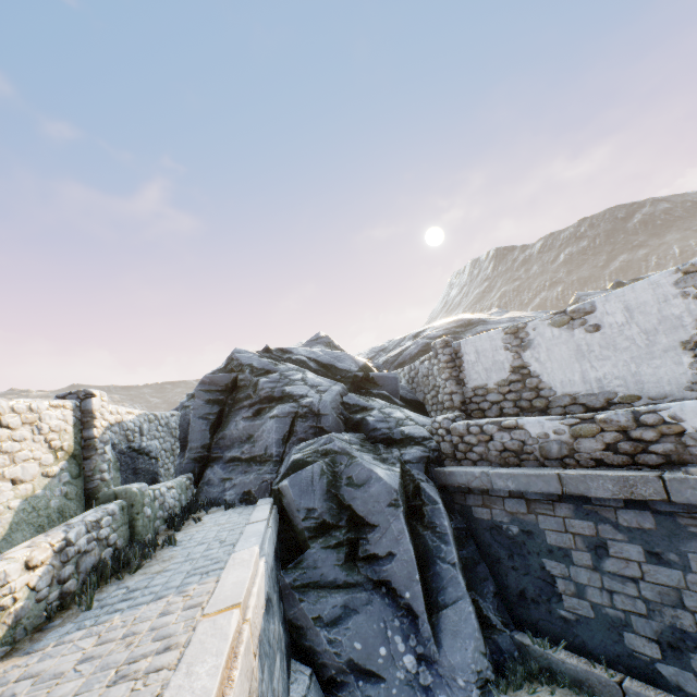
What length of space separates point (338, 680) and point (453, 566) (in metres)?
2.83

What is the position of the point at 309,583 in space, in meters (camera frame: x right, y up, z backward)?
(-0.74, -4.48, -6.66)

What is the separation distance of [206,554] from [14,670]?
7.88ft

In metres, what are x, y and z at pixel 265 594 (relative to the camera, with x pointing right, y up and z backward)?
(-1.06, -3.13, -4.44)

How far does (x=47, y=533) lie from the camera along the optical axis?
15.8 ft

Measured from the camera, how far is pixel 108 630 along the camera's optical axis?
145 inches

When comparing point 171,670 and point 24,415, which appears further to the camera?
point 24,415

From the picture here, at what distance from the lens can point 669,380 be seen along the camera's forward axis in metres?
5.84

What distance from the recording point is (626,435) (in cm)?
559

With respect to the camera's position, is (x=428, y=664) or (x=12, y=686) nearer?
(x=12, y=686)

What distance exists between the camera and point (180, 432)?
40.9 ft

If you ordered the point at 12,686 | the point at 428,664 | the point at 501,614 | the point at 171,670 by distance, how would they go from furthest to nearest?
1. the point at 501,614
2. the point at 428,664
3. the point at 12,686
4. the point at 171,670

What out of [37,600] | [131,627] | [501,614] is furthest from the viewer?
[501,614]

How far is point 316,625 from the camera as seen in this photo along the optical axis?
6207 millimetres

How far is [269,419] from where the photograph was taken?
31.1 feet

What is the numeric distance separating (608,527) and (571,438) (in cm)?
144

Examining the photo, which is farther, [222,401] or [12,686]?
[222,401]

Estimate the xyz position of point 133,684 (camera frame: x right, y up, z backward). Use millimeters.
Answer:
(-1673, -2614, -2711)

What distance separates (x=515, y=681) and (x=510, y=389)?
526cm

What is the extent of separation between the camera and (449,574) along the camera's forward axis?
6.77 meters

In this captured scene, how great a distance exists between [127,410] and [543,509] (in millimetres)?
9775

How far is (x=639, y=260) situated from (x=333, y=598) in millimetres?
102193

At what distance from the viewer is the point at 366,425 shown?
9422 millimetres
